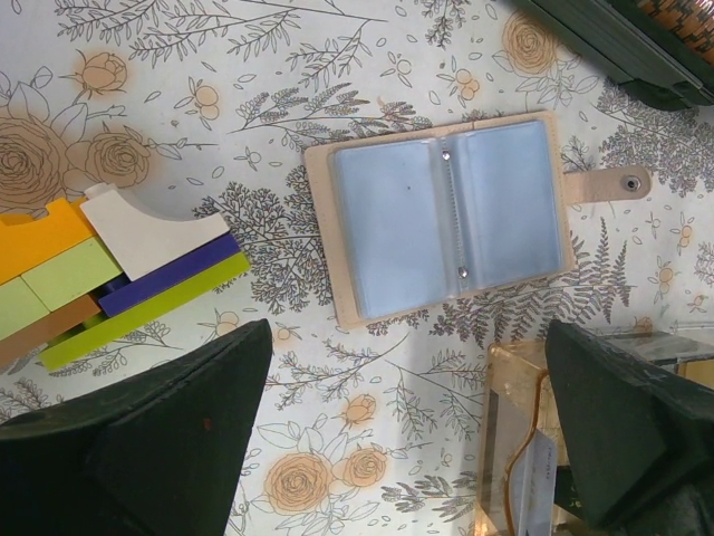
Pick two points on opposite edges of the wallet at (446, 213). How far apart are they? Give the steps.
Actual span ≈ 19.8 cm
Edge pixels: (323, 239), (645, 172)
Apparent span = sqrt((645 - 323)^2 + (239 - 172)^2) = 329 px
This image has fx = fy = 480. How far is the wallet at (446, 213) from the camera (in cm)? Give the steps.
Depth = focal length * actual span / apparent span = 480 * 19.8 / 329 = 28.9 cm
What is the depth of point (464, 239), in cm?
28.7
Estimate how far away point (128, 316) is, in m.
0.214
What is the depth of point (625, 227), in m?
0.341
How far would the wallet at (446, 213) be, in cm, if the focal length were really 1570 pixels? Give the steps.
Depth = focal length * actual span / apparent span = 1570 * 19.8 / 329 = 94.5 cm
